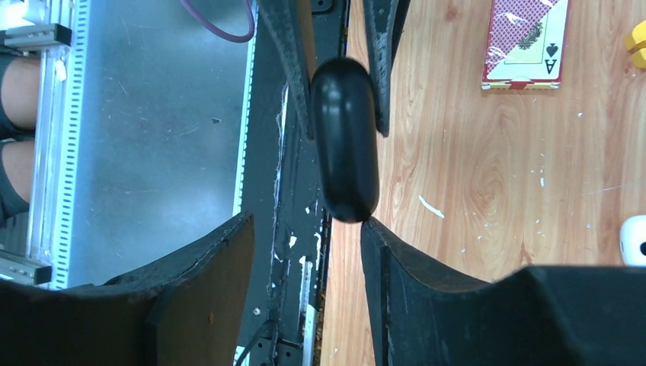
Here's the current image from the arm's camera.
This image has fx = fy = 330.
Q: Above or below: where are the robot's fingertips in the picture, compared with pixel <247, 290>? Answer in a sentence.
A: The robot's fingertips appear above pixel <247, 290> in the picture.
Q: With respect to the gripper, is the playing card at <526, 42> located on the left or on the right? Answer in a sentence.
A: The lateral correction needed for the playing card at <526, 42> is to the right.
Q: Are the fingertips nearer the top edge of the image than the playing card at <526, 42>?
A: No.
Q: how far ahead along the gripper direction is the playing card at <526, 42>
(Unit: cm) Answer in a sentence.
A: In the gripper's forward direction, the gap from the tips to the playing card at <526, 42> measures 21.3 centimetres.
